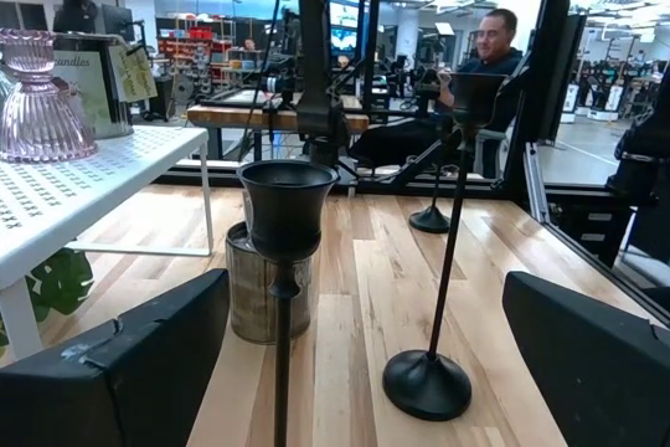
To come at the leafy plant seen at [60, 279] from its side facing the gripper, should you approach it from its left or right, in the camera's view?
right

A gripper heading camera-left to come level with the leafy plant seen at [60, 279] halts here. Which error is this, overshot or stopped short?
stopped short

